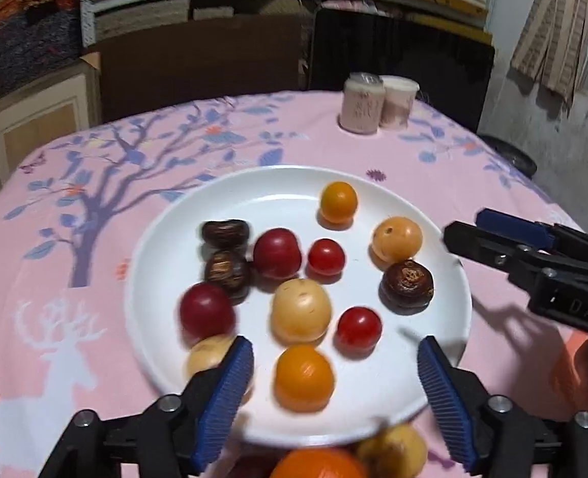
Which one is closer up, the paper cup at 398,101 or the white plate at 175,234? The white plate.
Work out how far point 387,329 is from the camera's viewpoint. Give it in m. 0.214 m.
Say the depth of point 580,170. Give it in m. 0.970 m.
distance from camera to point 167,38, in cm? 96.6 cm.
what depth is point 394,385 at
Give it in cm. 17.7 cm.
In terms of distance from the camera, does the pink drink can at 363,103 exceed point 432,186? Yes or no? Yes.
